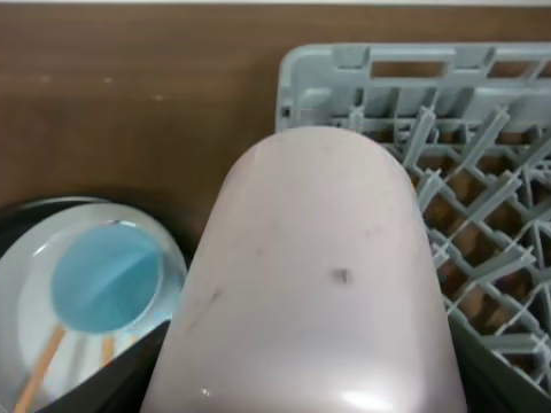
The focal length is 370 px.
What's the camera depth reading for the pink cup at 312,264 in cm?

Maybe 7 cm.

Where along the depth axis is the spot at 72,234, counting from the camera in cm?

Around 37 cm.

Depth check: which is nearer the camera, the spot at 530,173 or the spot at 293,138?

The spot at 293,138 is closer to the camera.

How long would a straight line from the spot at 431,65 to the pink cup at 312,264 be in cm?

About 33 cm, straight-line.

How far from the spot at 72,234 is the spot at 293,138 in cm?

Roughly 33 cm.

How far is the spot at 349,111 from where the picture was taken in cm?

36 cm from the camera.

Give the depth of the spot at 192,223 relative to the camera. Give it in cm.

Approximately 37 cm.

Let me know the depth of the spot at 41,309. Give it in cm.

Approximately 35 cm.

